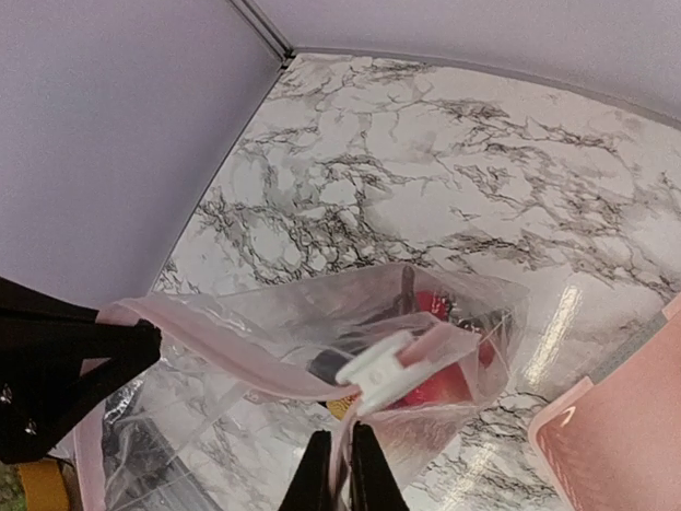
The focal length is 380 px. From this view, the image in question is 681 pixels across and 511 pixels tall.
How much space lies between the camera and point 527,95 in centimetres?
41.8

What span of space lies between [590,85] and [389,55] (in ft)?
1.040

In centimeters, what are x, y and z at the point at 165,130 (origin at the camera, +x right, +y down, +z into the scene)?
(-31.5, -22.6, 60.7)

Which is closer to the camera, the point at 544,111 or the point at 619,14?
the point at 619,14

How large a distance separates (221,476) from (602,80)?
712 millimetres

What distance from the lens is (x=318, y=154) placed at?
54.4 cm

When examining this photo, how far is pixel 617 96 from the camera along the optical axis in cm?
35.9

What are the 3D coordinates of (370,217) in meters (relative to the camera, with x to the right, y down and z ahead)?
(0.037, -0.048, 0.468)

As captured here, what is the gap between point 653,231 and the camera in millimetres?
302

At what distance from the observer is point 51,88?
42.2 centimetres

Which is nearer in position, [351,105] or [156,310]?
[156,310]

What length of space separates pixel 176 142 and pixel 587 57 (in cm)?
66.9

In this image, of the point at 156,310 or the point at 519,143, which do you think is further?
the point at 519,143

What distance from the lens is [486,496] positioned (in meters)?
0.299

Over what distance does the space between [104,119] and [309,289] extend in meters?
0.445

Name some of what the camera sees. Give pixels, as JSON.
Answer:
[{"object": "white slider", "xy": [378, 370]}, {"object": "pinkish strip", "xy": [209, 337]}]

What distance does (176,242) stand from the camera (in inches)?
26.35

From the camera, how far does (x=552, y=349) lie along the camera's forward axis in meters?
0.322
